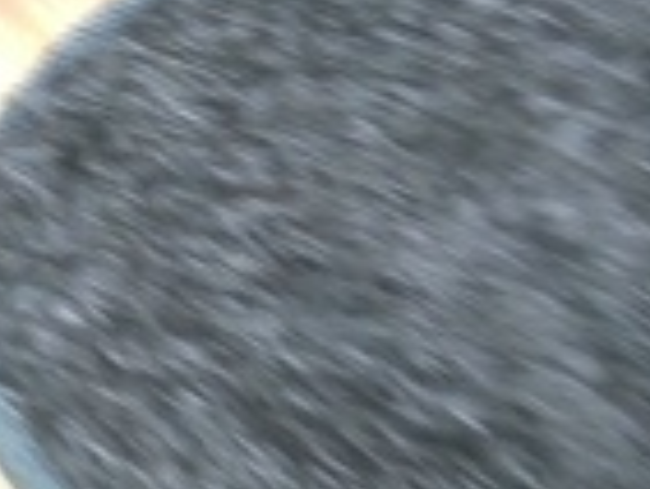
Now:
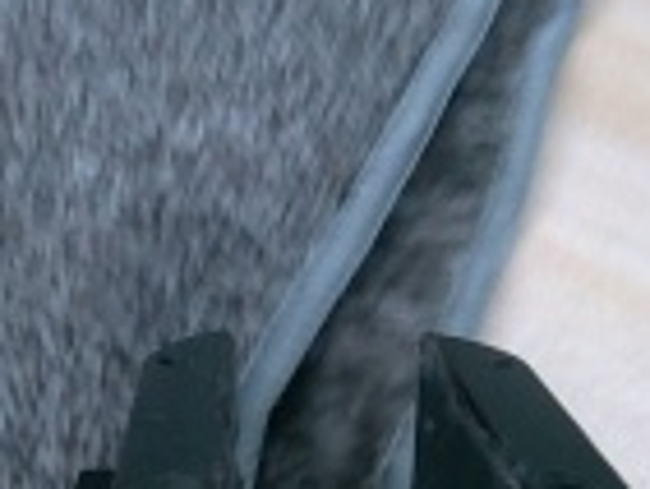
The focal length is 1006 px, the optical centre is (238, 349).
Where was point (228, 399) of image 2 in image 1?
on the gripper
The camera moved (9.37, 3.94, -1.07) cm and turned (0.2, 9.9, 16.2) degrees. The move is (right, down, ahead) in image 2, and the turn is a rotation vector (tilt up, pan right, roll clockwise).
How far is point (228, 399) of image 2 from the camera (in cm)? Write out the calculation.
In image 1: it moves with the camera, so can't triangulate
Depth ≈ 8.6 cm
